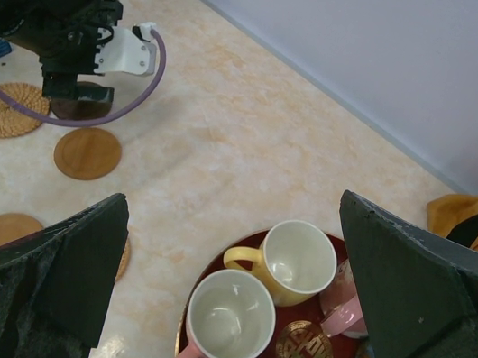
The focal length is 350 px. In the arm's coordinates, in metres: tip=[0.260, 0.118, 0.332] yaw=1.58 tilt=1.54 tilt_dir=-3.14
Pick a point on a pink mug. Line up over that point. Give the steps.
Pink mug: at (333, 296)
Spot straight below the gripper: (183, 324)
Offset right in the picture ≈ 0.168 m
Offset up in the picture ≈ 0.045 m
Picture right, in the arm's axes = (cos(yaw), sin(yaw)) = (cos(1.58), sin(1.58)) = (-0.009, 1.000)
Picture up, in the arm's axes = (-sin(yaw), cos(yaw)) = (-1.000, -0.009)
Move = offset right · picture right + offset up · picture up = 0.168 · (-0.009, 1.000) + 0.045 · (-1.000, -0.009) = (-0.047, 0.168) m
New position = tip + move = (0.260, 0.118) + (-0.047, 0.168) = (0.213, 0.286) m
Length of the move = √((-0.047)² + 0.168²) = 0.174 m
Lined up before moving (within 0.02 m)? 0.174 ≥ 0.02, so no
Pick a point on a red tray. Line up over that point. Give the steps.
Red tray: at (299, 344)
Spot straight below the gripper: (183, 324)
Offset right in the picture ≈ 0.145 m
Offset up in the picture ≈ 0.004 m
Picture right, in the arm's axes = (cos(yaw), sin(yaw)) = (cos(1.58), sin(1.58)) = (-0.009, 1.000)
Picture up, in the arm's axes = (-sin(yaw), cos(yaw)) = (-1.000, -0.009)
Move = offset right · picture right + offset up · picture up = 0.145 · (-0.009, 1.000) + 0.004 · (-1.000, -0.009) = (-0.005, 0.145) m
New position = tip + move = (0.260, 0.118) + (-0.005, 0.145) = (0.255, 0.263) m
Length of the move = √((-0.005)² + 0.145²) = 0.145 m
Lined up before moving (within 0.02 m)? 0.145 ≥ 0.02, so no
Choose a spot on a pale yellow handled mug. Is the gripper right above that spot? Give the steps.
Pale yellow handled mug: at (293, 261)
Spot straight below the gripper: (183, 324)
Offset right in the picture ≈ 0.133 m
Offset up in the picture ≈ 0.092 m
Picture right, in the arm's axes = (cos(yaw), sin(yaw)) = (cos(1.58), sin(1.58)) = (-0.009, 1.000)
Picture up, in the arm's axes = (-sin(yaw), cos(yaw)) = (-1.000, -0.009)
Move = offset right · picture right + offset up · picture up = 0.133 · (-0.009, 1.000) + 0.092 · (-1.000, -0.009) = (-0.093, 0.132) m
New position = tip + move = (0.260, 0.118) + (-0.093, 0.132) = (0.167, 0.250) m
Length of the move = √((-0.093)² + 0.132²) = 0.161 m
Lined up (within 0.02 m)? 0.161 ≥ 0.02, so no
